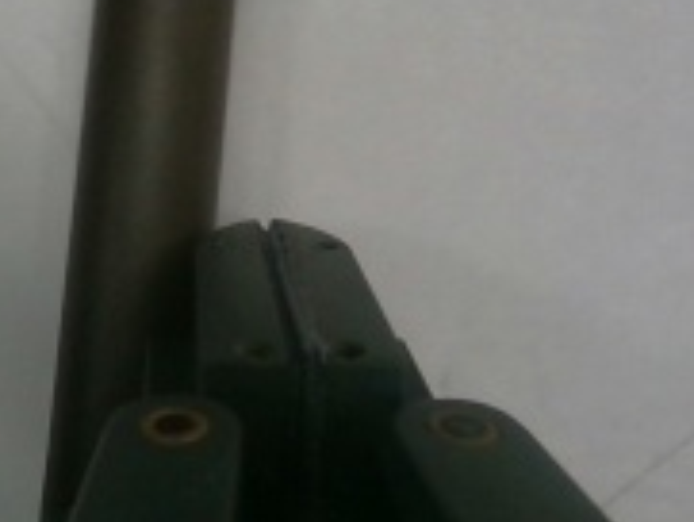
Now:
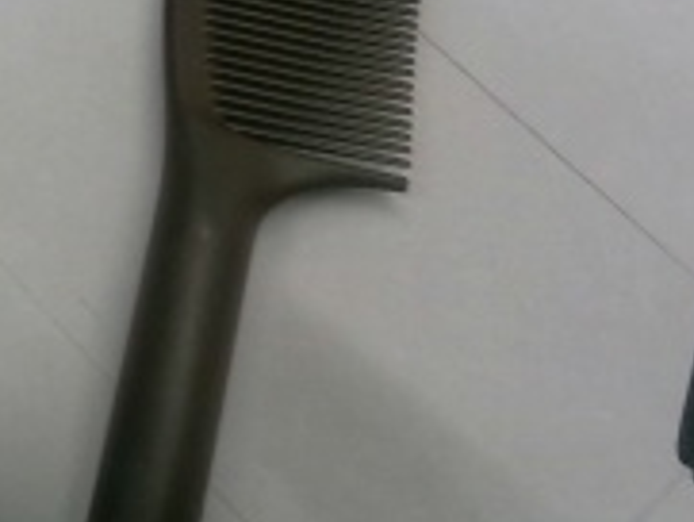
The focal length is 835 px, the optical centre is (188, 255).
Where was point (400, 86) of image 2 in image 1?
out of view
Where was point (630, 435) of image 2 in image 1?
out of view
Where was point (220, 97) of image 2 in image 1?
out of view
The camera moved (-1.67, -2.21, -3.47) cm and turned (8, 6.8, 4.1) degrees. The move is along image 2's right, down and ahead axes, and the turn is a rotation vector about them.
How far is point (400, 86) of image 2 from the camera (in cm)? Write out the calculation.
In image 1: out of view, so can't triangulate
Estimated depth ~ 16.2 cm
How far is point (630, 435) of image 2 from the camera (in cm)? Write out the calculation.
In image 1: out of view, so can't triangulate
Estimated depth ~ 14.9 cm
